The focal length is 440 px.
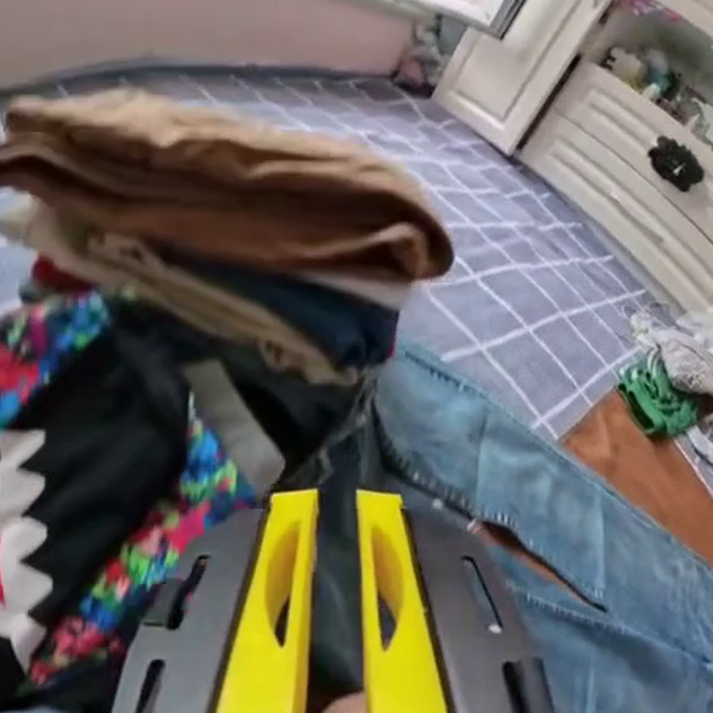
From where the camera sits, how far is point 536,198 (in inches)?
86.25

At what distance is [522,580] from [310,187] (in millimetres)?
668

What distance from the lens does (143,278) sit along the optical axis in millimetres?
494

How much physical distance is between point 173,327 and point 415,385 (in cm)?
50.4

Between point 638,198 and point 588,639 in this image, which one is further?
point 638,198

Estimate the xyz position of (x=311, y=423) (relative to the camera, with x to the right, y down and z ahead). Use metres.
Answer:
(-0.057, 0.084, 0.564)

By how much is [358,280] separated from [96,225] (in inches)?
11.02

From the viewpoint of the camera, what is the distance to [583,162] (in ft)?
7.078

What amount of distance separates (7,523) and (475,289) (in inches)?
49.21

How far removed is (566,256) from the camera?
186.6 cm

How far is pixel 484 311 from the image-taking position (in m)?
1.232

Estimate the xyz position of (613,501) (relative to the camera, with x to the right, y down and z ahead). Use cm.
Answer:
(61.8, 30.4, 91.3)

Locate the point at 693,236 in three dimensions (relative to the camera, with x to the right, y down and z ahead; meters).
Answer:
(1.638, -0.719, 1.865)

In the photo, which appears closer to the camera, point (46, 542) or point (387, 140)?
point (46, 542)

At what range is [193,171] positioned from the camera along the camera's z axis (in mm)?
449

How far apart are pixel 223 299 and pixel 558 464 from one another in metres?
0.784

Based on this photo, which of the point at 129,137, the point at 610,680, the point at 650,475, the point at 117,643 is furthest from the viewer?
the point at 650,475

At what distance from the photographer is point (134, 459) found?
0.986ft

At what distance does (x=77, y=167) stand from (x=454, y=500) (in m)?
0.704

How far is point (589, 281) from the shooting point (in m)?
1.814

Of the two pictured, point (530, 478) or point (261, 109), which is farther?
point (261, 109)

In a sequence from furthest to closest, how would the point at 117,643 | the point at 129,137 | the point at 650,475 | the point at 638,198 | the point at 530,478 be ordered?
the point at 638,198 > the point at 650,475 > the point at 530,478 > the point at 129,137 > the point at 117,643

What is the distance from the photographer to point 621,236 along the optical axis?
2.137 metres
